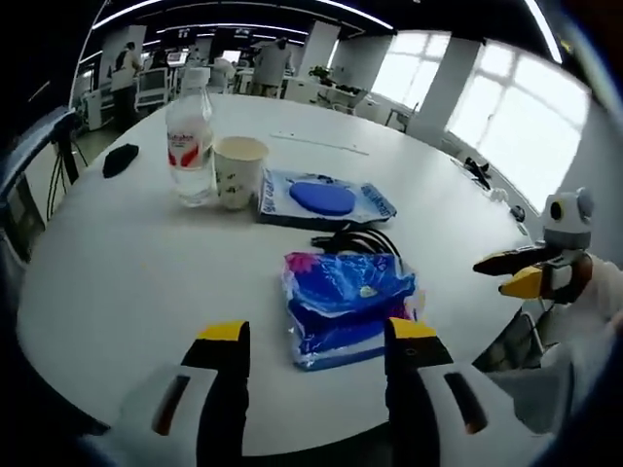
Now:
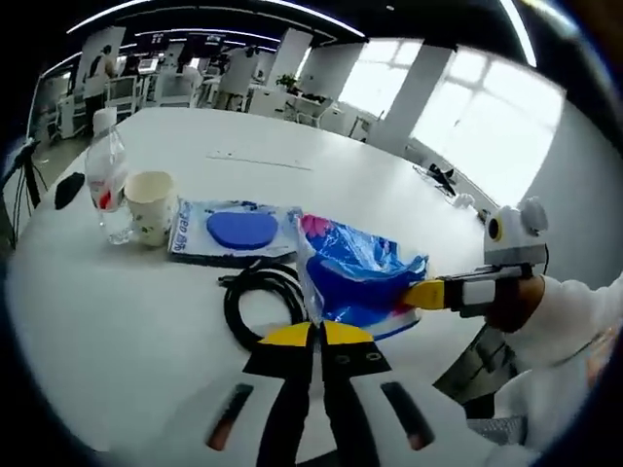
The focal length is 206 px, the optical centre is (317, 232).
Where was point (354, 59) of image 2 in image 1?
[384, 51]
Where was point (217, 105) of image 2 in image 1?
[252, 96]
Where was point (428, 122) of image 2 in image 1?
[462, 115]
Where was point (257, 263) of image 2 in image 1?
[348, 226]
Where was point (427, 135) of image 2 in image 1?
[461, 129]
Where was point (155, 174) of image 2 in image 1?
[243, 139]
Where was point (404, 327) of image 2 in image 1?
moved
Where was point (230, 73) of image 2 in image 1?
[263, 64]
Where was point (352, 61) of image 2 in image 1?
[382, 53]
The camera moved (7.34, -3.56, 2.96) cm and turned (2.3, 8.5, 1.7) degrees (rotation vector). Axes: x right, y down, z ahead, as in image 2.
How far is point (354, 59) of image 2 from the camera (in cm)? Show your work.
In image 1: (384, 51)
Lens distortion: too large to triangulate
Estimated depth ≈ 337.6 cm
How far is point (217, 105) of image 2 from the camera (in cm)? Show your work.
In image 1: (252, 96)
Lens distortion: too large to triangulate
Estimated depth ≈ 219.3 cm
